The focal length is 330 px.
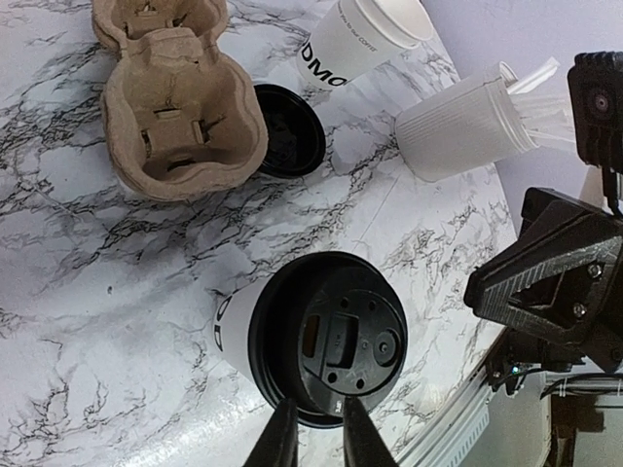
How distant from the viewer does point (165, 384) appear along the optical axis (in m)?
0.197

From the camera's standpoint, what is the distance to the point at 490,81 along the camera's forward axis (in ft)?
0.920

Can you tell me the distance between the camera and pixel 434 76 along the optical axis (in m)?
0.500

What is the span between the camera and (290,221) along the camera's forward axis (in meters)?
0.280

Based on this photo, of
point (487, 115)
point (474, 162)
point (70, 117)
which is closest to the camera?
point (70, 117)

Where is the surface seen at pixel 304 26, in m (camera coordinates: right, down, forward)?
(-0.015, -0.254, 0.335)

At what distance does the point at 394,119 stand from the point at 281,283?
331 millimetres

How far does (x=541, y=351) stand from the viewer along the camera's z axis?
43.2cm

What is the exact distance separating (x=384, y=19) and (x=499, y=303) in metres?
0.230

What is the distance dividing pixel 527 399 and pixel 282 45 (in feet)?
2.519

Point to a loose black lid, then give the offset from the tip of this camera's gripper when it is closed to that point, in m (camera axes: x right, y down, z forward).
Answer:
(287,130), offset (-0.028, -0.155, 0.201)

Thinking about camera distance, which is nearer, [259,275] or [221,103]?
[221,103]

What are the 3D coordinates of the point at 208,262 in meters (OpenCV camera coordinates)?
(-0.080, 0.016, 0.232)

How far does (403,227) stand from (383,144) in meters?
0.101

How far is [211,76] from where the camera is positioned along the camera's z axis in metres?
0.211

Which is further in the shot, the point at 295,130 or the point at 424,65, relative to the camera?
the point at 424,65

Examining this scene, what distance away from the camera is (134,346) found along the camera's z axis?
0.190 metres

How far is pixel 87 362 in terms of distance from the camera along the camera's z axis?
16.9cm
